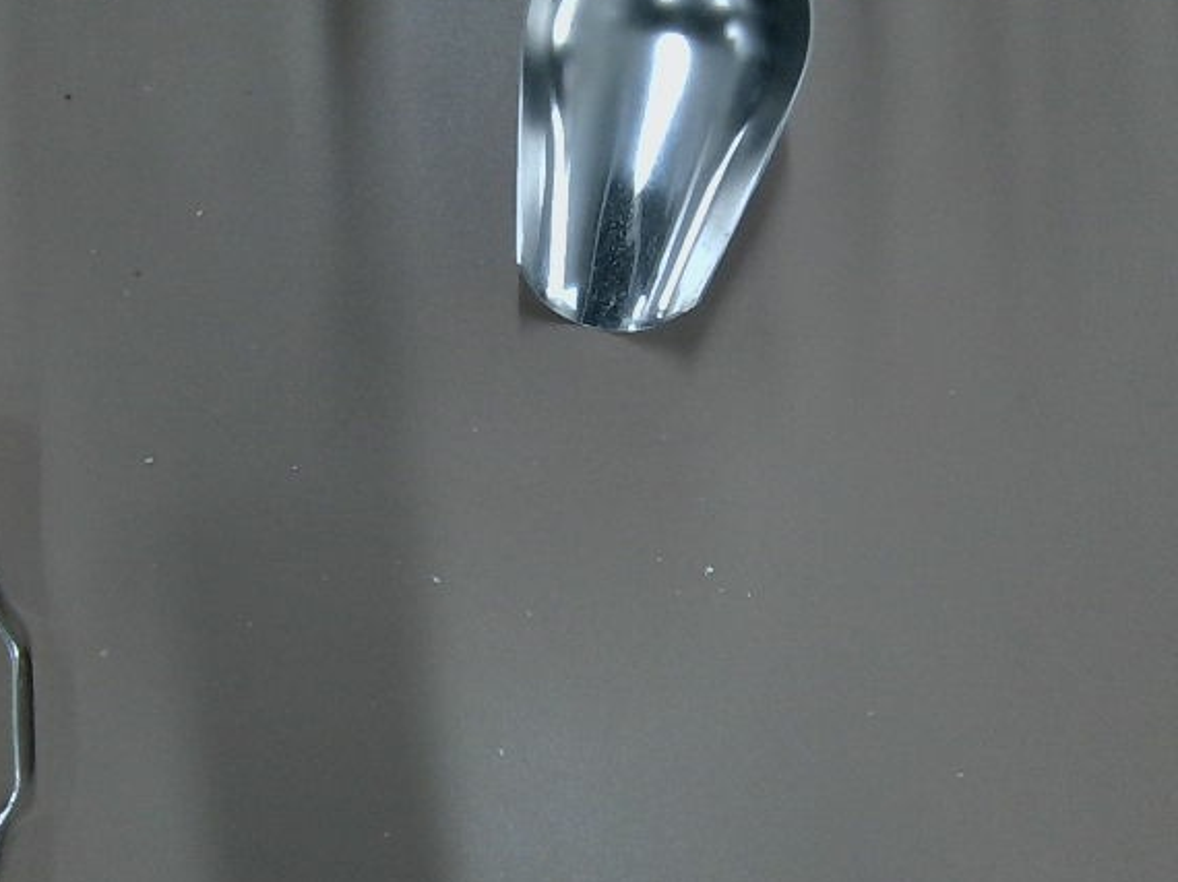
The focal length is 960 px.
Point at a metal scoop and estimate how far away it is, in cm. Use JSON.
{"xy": [656, 87], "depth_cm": 33.8}
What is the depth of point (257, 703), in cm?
36.6
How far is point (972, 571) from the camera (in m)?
0.363
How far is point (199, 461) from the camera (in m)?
0.367
